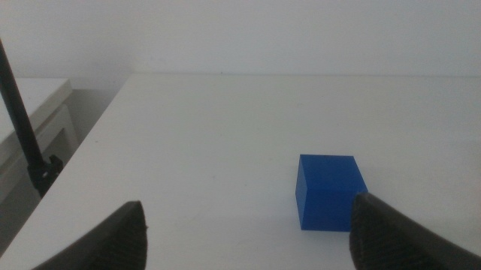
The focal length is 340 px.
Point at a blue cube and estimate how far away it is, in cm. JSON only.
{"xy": [328, 190], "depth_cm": 28.2}
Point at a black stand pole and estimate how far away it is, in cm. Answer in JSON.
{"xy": [22, 127], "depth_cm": 41.0}
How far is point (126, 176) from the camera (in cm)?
38.1
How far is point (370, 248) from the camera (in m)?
0.10
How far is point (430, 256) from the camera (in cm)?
7.6
